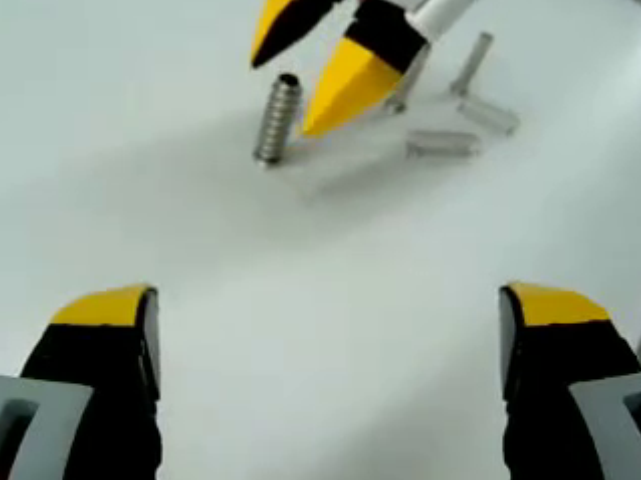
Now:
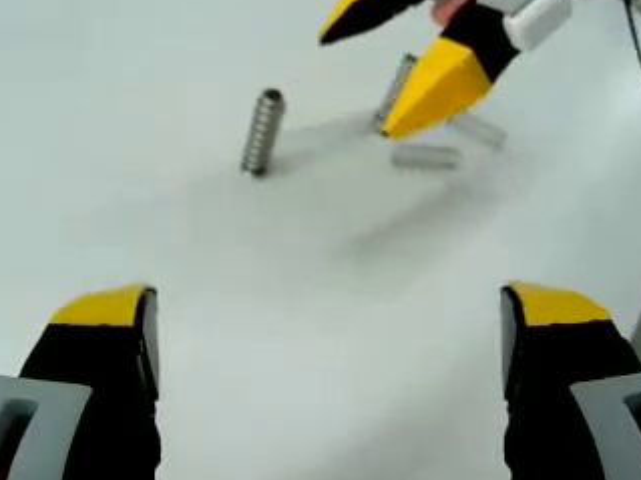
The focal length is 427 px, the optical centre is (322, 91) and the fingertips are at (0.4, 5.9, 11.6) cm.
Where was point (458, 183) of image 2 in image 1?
[472, 170]
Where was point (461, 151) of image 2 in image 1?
[479, 137]
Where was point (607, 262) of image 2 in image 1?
[616, 248]
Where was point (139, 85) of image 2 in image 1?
[140, 76]
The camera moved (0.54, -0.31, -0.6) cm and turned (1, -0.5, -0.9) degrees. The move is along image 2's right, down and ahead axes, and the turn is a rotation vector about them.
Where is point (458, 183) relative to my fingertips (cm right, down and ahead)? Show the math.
Match in image 1: (472, 170)
Lens distortion: too large to triangulate
Depth ≈ 28.5 cm
Right of the camera ≈ 9.5 cm
Down from the camera ≈ 6.5 cm
From the fingertips = (right, down, depth) − fingertips = (9.5, 6.5, 28.5) − (0.4, 5.9, 11.6) = (9.1, 0.6, 16.9) cm
Between the fingers? no
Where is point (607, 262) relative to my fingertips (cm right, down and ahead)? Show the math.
Match in image 1: (616, 248)
Lens distortion: too large to triangulate
Depth ≈ 25.4 cm
Right of the camera ≈ 21.8 cm
Down from the camera ≈ 13.0 cm
From the fingertips = (right, down, depth) − fingertips = (21.8, 13.0, 25.4) − (0.4, 5.9, 11.6) = (21.4, 7.1, 13.8) cm
Between the fingers? no
